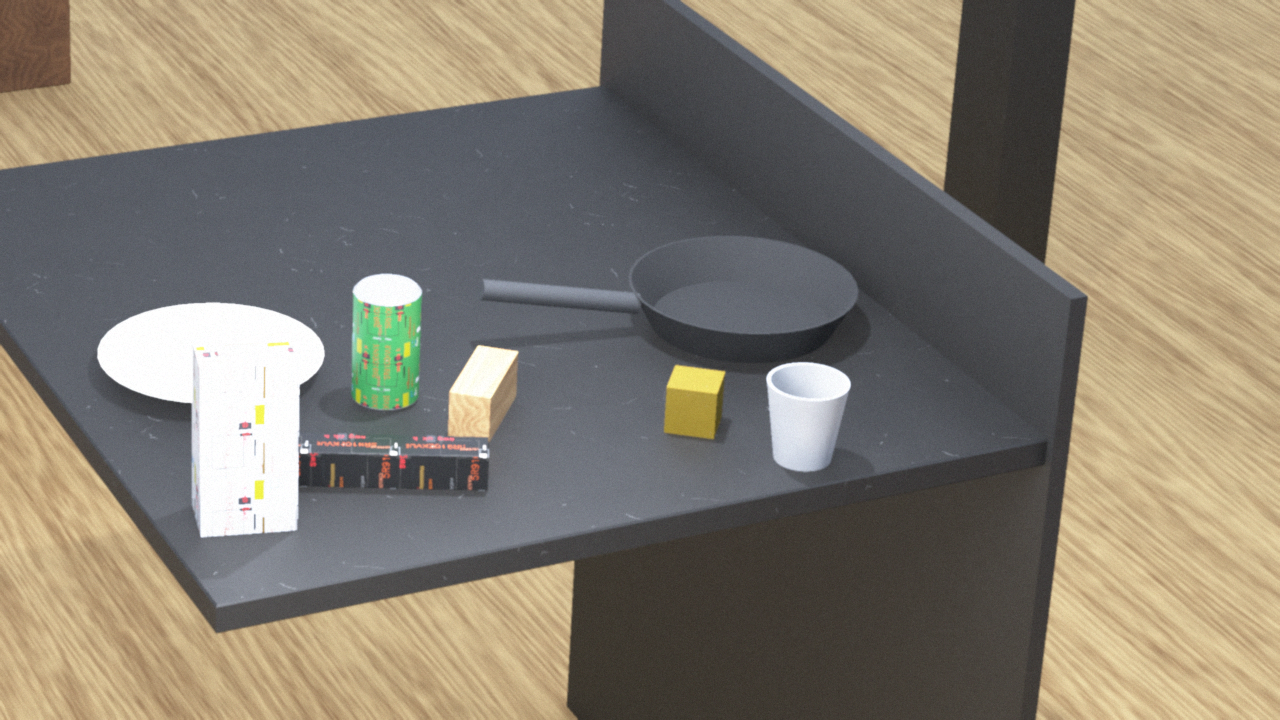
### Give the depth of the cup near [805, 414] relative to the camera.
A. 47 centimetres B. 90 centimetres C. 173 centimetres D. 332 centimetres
D

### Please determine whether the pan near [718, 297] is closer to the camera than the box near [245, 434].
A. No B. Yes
A

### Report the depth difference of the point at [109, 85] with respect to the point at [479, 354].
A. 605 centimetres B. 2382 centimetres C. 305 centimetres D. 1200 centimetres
C

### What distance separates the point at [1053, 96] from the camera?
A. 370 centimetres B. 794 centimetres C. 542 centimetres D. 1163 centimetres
C

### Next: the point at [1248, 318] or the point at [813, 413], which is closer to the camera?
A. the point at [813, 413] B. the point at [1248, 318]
A

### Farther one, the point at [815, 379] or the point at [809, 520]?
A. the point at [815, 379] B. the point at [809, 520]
B

